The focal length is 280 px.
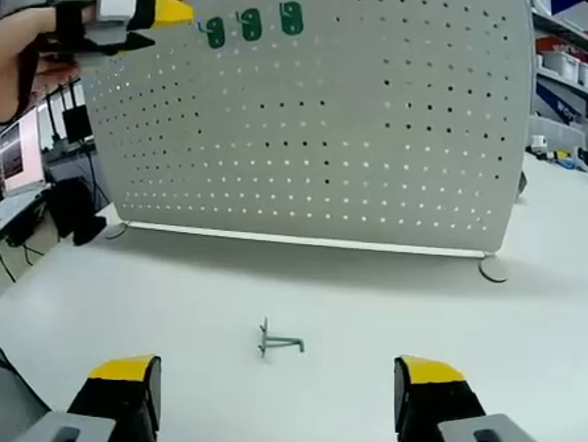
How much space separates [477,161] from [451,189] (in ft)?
0.172

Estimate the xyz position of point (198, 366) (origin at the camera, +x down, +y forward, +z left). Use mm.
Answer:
(148, 244, 95)

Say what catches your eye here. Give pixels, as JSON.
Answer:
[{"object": "white table", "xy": [571, 341]}]

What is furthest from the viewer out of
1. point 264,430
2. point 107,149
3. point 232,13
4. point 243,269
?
point 107,149

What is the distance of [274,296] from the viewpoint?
33.1 centimetres

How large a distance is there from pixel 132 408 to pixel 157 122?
1.392 feet

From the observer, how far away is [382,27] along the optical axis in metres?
0.246

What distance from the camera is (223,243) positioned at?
443mm

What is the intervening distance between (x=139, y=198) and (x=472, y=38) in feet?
1.938

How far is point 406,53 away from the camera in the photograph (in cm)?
25.5

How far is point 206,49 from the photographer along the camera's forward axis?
1.008ft

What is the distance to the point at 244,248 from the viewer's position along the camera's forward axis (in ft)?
1.393

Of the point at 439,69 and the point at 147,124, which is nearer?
the point at 439,69

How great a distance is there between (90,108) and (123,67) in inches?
5.18

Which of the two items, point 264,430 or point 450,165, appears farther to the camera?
point 450,165

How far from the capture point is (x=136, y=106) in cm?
37.6

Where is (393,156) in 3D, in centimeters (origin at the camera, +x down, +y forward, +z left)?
(-8.0, 32.3, -12.3)

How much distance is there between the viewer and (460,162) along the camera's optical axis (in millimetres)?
300
